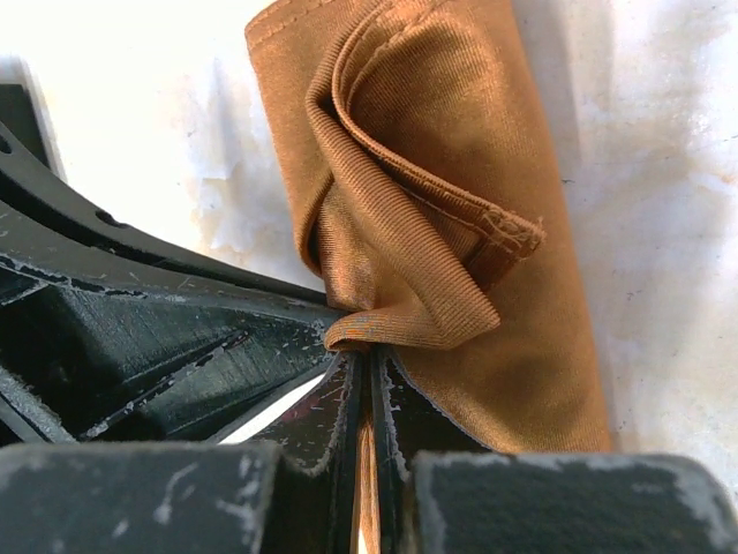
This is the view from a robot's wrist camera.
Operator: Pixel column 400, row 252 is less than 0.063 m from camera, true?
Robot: No.
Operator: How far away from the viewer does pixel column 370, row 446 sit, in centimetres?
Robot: 10.2 cm.
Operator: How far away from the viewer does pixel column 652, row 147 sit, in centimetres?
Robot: 9.6 cm.
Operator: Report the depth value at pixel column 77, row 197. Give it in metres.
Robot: 0.143 m.
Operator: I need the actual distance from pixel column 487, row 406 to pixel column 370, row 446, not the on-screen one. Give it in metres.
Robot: 0.036 m.
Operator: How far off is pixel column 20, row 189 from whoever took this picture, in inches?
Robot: 5.0 in.
